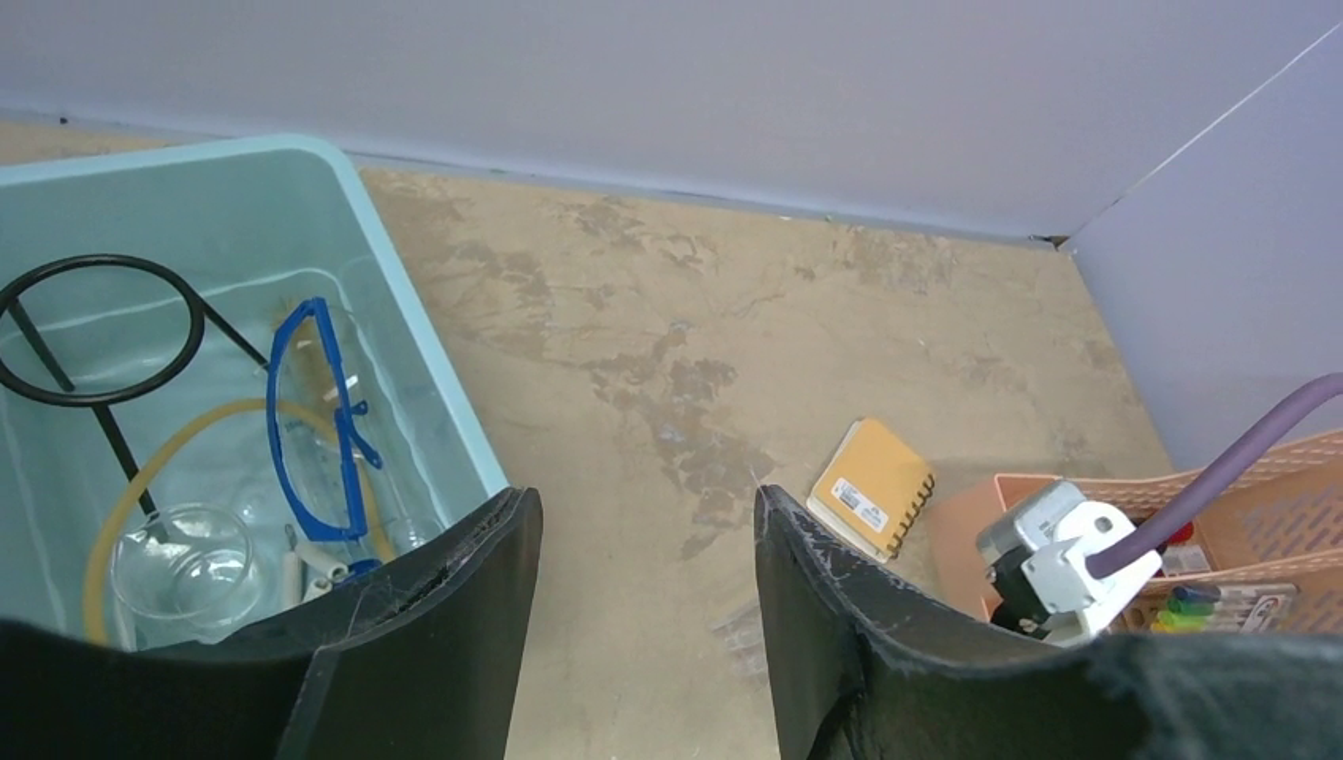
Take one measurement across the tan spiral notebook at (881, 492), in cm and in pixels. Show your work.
Physical size: about 8.2 cm
Opposite edges: (830, 461), (915, 514)
Size in the image = sqrt((915 - 830)^2 + (514 - 461)^2) = 100 px
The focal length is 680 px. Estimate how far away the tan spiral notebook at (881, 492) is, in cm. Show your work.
Depth = focal length * physical size / size in the image = 680 * 8.2 / 100 = 55.8 cm
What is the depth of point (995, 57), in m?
0.589
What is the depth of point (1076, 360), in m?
0.748
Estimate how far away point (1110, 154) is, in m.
0.737
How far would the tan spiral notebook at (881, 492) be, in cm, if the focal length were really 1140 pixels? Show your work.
Depth = focal length * physical size / size in the image = 1140 * 8.2 / 100 = 93.5 cm
